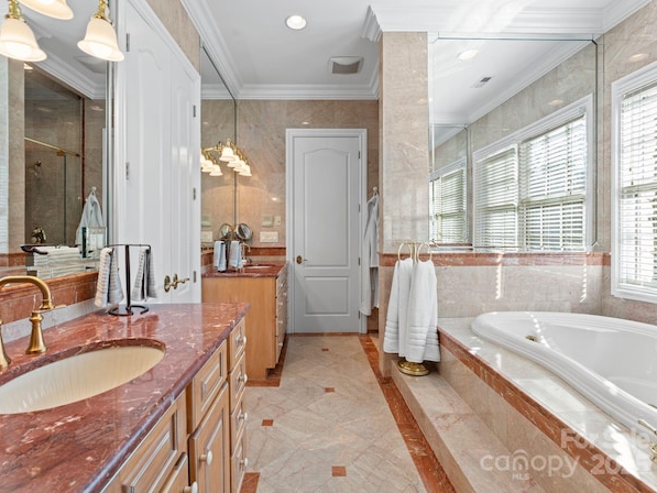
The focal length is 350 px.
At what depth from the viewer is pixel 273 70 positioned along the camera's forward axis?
3.55 m

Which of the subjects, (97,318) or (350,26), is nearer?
(97,318)

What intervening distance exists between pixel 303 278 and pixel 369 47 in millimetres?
2402

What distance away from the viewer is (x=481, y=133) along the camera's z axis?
2.84 meters

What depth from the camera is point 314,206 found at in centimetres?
398

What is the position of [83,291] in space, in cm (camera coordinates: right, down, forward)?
(-97, 18, 136)

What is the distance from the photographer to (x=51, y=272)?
3.93 ft

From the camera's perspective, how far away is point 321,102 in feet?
13.0

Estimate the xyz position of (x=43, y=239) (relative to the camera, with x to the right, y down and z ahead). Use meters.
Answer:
(-0.97, -0.02, 1.17)

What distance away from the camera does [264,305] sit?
2792mm

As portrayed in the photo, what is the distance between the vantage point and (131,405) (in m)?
0.66

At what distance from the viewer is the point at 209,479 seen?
1.04 metres

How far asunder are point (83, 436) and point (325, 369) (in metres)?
2.59

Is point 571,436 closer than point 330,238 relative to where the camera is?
Yes

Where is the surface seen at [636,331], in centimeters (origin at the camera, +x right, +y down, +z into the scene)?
(185, 51, 214)

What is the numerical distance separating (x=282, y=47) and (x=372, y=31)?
829 mm

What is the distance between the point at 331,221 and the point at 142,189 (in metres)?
2.46

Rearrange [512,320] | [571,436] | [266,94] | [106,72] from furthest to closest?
[266,94] > [512,320] > [106,72] > [571,436]

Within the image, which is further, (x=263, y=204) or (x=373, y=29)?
(x=263, y=204)

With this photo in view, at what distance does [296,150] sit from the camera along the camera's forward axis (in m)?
3.95

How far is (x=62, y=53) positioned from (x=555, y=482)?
7.64ft

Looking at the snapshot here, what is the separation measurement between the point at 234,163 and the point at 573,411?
9.95 feet

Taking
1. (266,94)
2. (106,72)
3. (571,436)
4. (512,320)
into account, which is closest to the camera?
(571,436)
